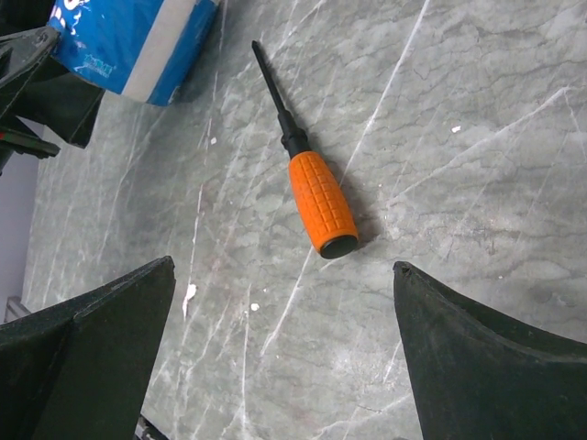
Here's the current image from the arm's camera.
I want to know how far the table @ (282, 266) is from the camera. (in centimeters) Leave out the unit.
26.4
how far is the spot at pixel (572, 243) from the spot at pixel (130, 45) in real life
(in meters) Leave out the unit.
0.302
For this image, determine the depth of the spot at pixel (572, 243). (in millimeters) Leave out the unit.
156
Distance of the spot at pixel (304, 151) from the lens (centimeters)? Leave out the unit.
24.1
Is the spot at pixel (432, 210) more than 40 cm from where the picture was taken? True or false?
False
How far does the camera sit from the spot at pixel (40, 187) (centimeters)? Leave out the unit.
66.5
